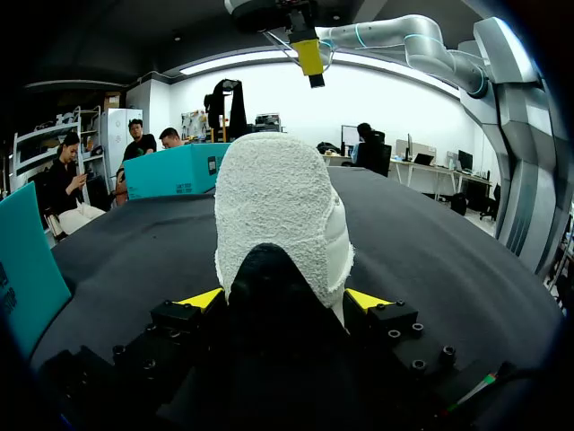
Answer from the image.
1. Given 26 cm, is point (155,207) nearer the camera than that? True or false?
false
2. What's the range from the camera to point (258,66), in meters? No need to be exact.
It's 2.55 m away.
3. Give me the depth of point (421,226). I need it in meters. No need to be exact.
The depth is 0.26 m.
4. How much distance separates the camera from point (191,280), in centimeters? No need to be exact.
Depth: 16 cm.
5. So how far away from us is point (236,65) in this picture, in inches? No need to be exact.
Approximately 99 in.
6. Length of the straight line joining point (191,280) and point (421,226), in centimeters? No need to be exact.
My estimate is 34 cm.
